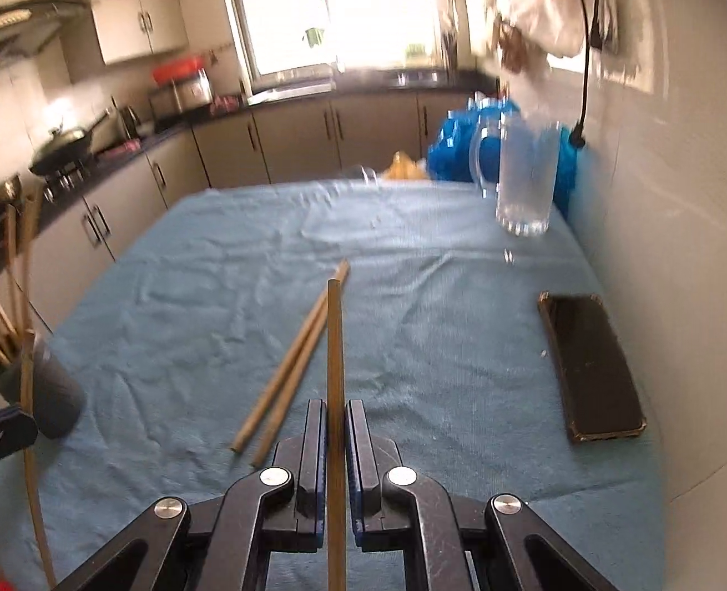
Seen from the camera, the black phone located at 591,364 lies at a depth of 0.25 metres.
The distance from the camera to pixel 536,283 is 0.35 metres.
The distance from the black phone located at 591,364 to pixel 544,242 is 0.21 metres.
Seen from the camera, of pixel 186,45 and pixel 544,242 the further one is pixel 186,45.
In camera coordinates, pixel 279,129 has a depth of 1.41 metres.
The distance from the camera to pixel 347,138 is 1.40 metres.
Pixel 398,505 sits 0.07 metres from the camera.
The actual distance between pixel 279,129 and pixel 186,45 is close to 1.12 metres.
